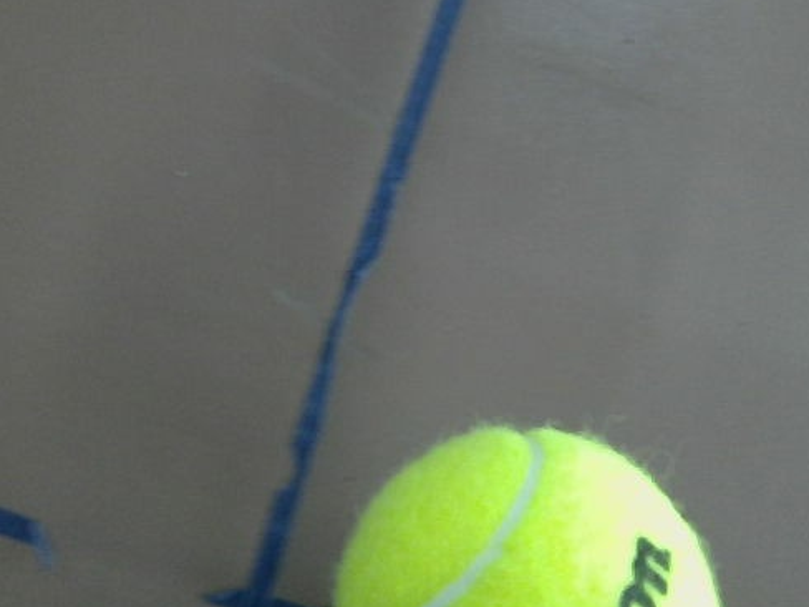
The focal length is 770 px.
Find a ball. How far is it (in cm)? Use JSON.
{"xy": [509, 529], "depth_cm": 13.1}
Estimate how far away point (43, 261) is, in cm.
31.1
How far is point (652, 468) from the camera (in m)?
0.32
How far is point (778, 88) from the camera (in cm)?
32.9
